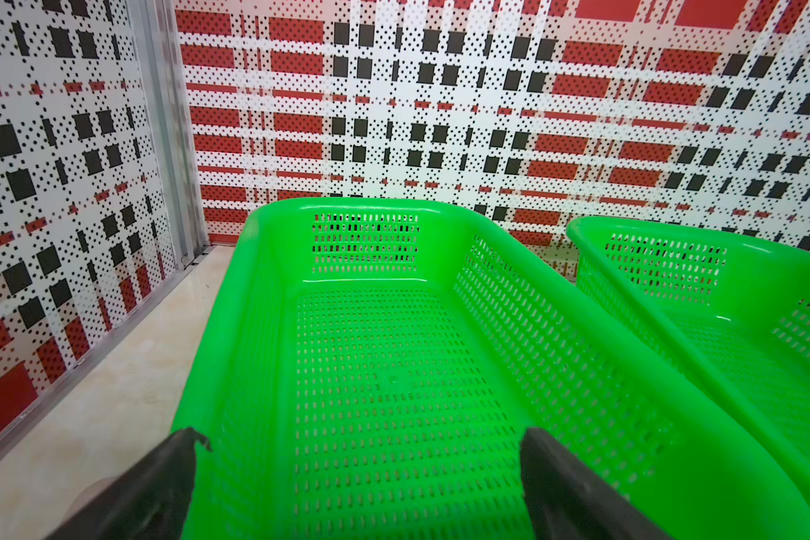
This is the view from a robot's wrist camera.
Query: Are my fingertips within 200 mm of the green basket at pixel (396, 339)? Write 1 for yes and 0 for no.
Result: 0
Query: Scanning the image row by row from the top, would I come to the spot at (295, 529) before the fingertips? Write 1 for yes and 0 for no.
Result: 0
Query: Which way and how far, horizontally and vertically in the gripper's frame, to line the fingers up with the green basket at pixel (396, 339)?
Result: right: 41 mm / down: 137 mm
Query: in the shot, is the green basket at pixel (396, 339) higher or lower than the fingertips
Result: higher
